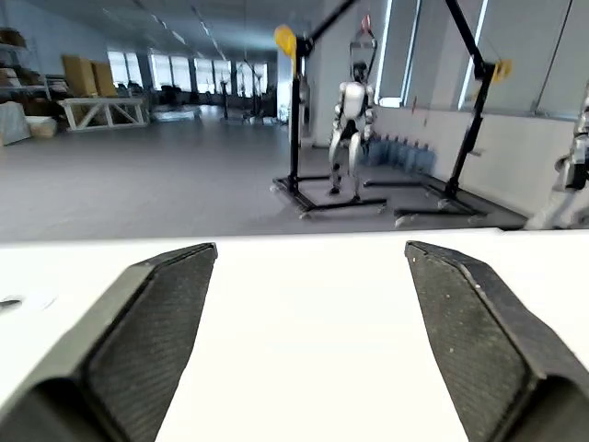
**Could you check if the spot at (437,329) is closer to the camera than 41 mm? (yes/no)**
no

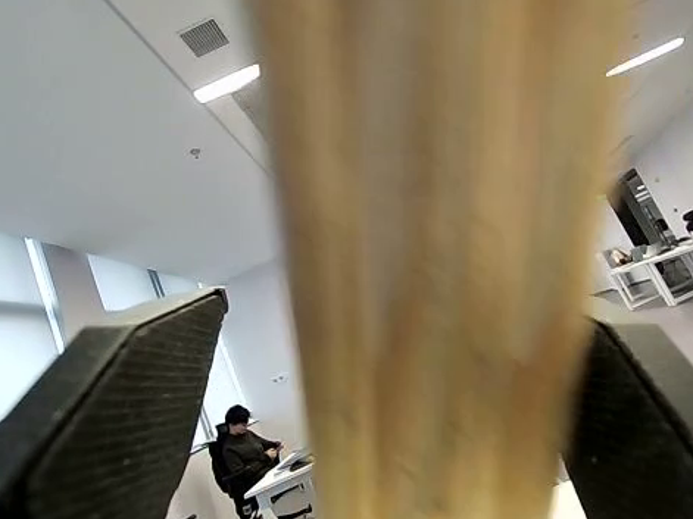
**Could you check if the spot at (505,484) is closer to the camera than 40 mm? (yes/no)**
no

